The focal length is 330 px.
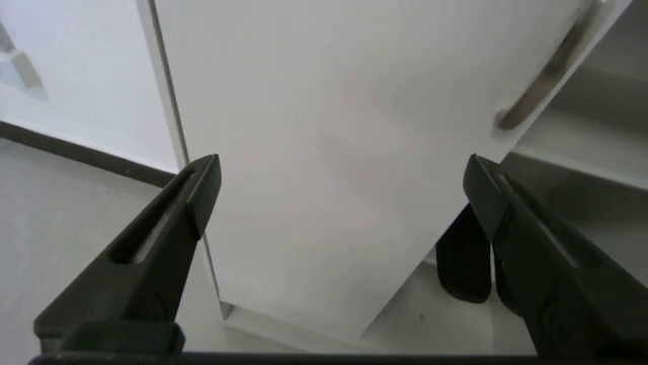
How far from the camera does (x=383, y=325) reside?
20.86 inches

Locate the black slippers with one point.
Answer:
(471, 258)

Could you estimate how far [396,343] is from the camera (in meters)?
0.510
